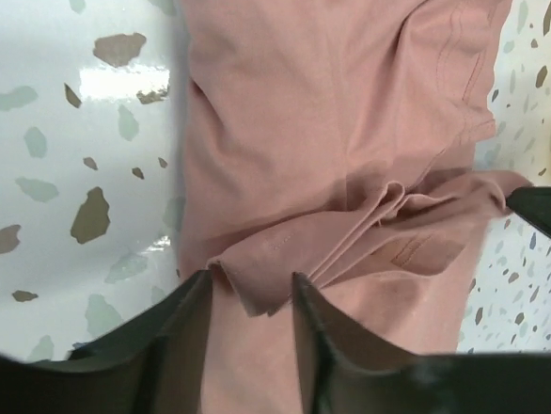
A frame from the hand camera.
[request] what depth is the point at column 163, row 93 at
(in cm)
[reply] 16.0 cm
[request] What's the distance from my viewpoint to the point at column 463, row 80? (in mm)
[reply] 241 mm
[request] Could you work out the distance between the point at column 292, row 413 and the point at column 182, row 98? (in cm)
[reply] 18.3 cm
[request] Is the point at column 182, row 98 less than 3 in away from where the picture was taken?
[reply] No
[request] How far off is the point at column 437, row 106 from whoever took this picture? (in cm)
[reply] 22.8 cm
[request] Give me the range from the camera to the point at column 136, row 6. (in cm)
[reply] 14.6 cm
